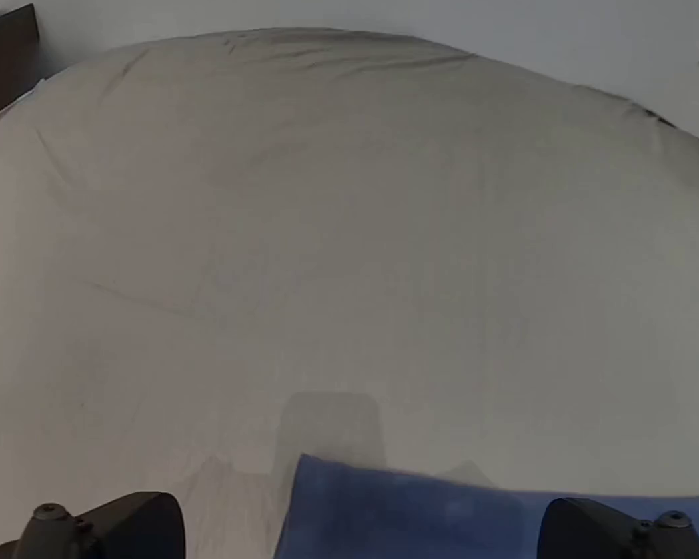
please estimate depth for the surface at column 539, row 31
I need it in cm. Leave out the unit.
70.7
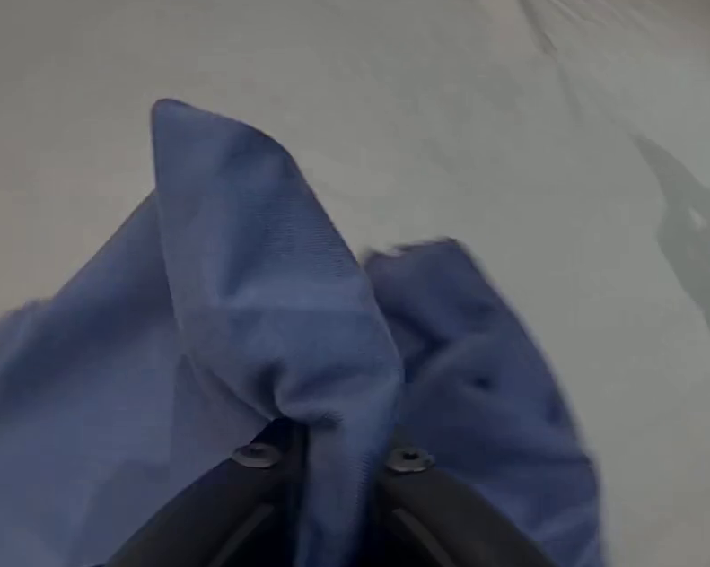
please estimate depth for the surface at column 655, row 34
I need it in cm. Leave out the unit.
38.2
